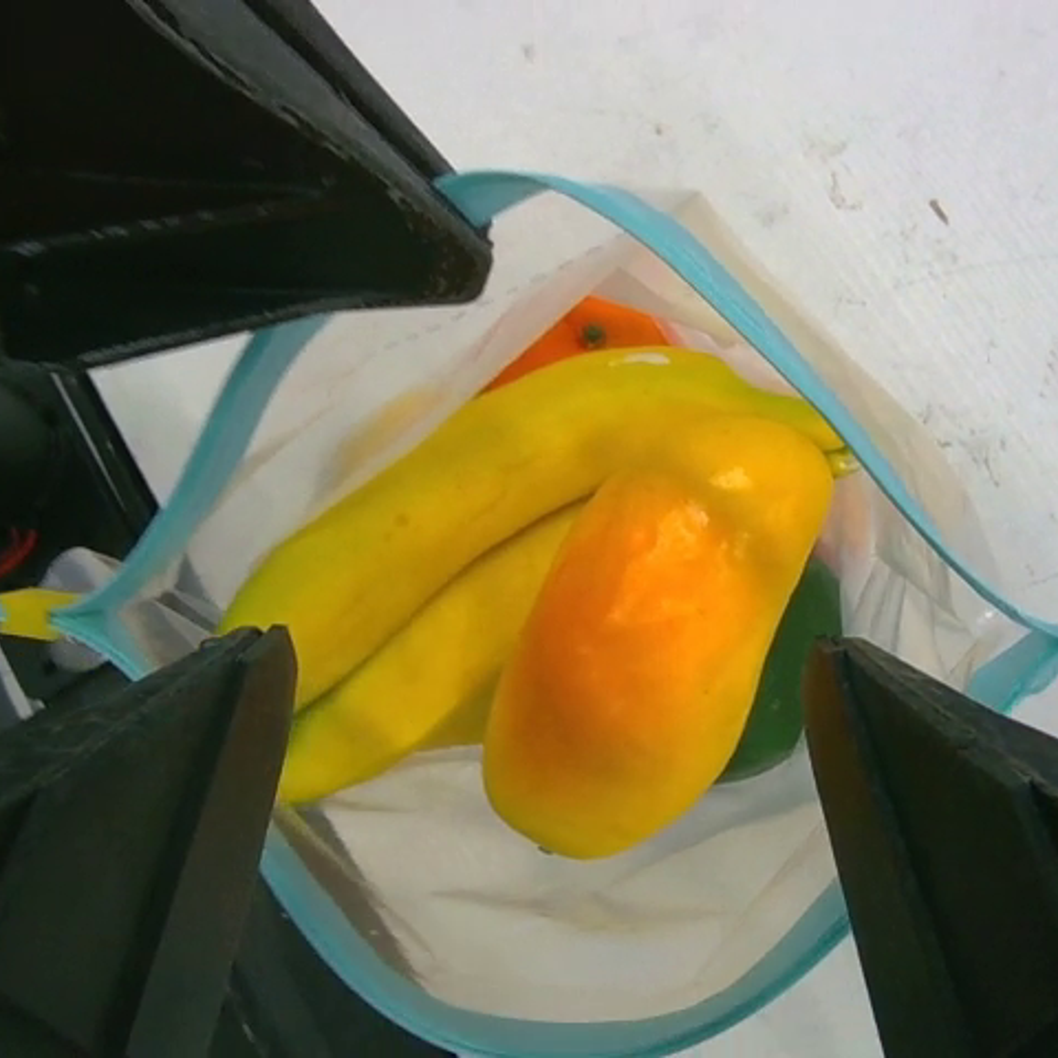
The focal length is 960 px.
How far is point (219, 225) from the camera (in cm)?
13.9
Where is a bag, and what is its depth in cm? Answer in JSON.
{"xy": [527, 953], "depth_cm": 35.8}
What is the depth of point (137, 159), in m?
0.127
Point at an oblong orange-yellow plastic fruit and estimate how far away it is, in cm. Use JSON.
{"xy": [627, 693], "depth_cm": 21.2}
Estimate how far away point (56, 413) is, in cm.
41.0
